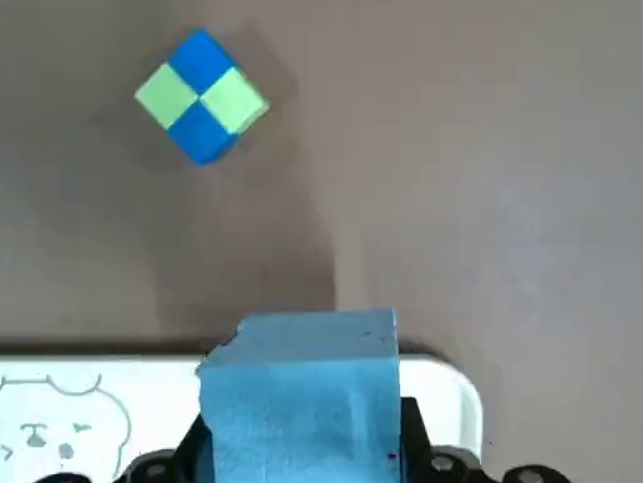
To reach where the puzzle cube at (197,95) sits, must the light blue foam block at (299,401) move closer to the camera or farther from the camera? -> farther
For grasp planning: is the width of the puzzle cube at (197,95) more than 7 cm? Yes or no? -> no
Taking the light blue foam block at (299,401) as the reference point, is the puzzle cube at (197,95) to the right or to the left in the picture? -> left
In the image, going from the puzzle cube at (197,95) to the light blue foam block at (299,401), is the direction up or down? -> down
